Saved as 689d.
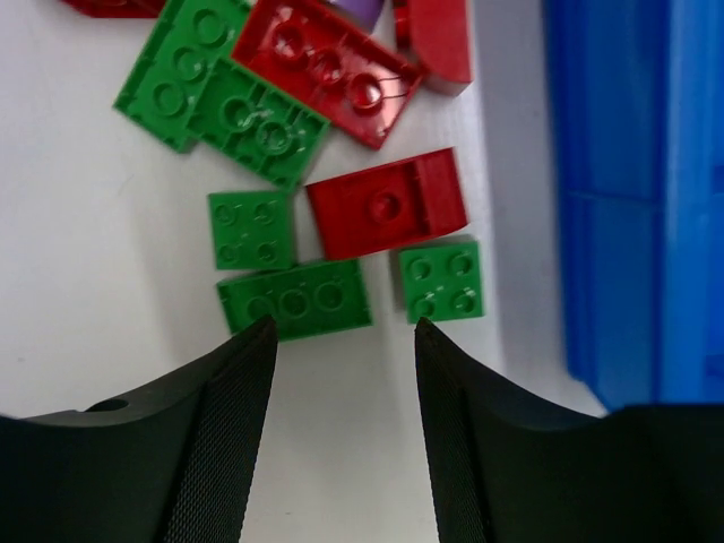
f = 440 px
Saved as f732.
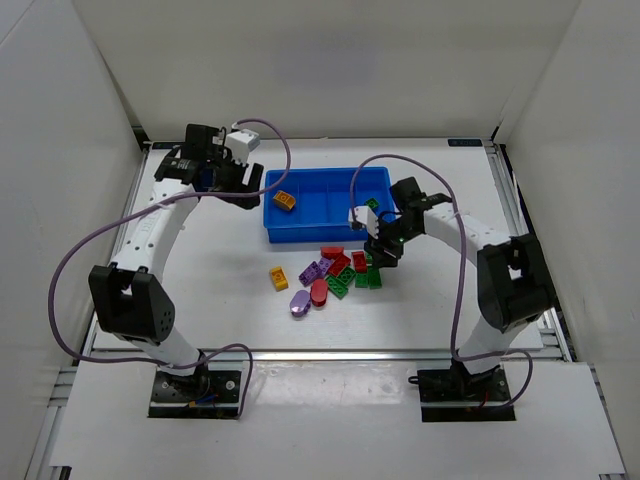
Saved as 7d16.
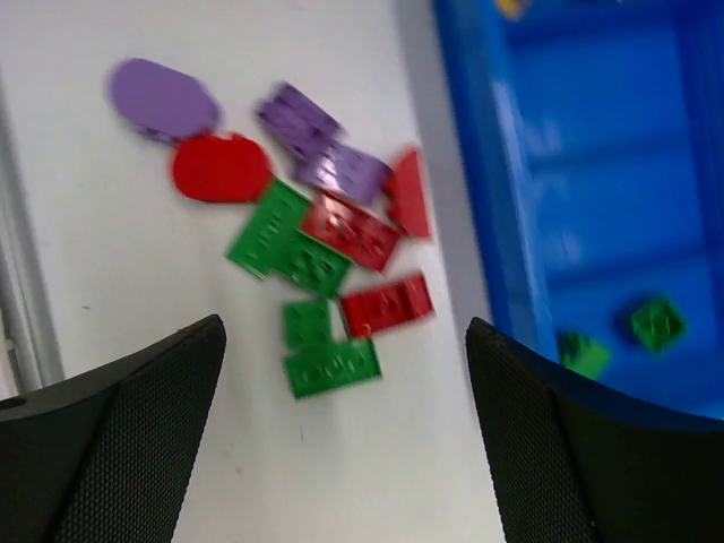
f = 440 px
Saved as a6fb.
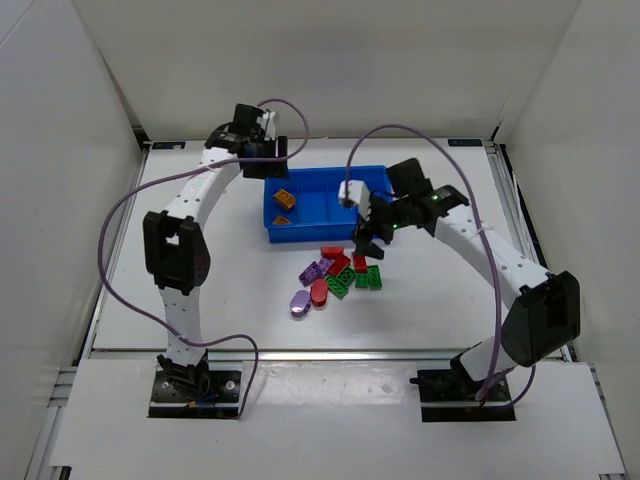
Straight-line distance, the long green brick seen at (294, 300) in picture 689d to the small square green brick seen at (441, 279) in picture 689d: 0.064 meters.
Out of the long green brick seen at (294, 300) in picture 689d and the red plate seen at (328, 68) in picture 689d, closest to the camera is the red plate.
